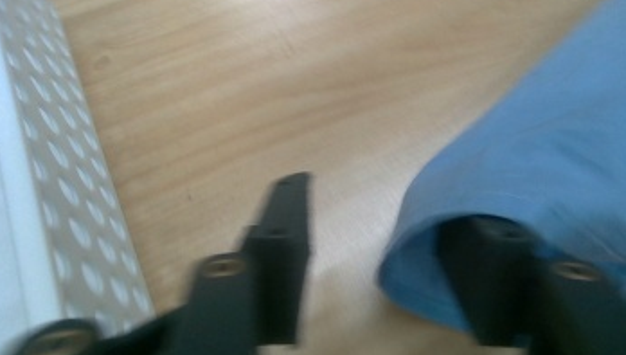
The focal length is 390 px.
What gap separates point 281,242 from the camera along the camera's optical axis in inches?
2.91

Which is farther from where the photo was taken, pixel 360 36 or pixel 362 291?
pixel 360 36

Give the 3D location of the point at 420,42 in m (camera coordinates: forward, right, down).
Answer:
(0.191, 0.053, -0.066)

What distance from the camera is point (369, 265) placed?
0.145m

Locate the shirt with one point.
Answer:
(608, 145)

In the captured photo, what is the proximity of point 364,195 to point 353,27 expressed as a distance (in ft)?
0.303

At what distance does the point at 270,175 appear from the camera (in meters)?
0.166

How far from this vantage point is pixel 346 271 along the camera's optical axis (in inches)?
5.72

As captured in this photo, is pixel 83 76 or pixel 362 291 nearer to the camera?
pixel 362 291

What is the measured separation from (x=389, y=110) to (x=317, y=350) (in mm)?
104

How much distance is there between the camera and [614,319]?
56mm

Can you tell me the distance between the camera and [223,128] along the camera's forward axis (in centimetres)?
17.8

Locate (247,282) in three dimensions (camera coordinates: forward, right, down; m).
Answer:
(0.067, -0.011, 0.018)

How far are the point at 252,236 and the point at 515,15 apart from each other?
19.0cm

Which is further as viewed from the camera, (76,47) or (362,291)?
(76,47)

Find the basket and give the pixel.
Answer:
[56,197]

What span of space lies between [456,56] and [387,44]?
3.4 centimetres

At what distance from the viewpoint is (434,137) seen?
6.56 inches

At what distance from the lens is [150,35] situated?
0.681 feet
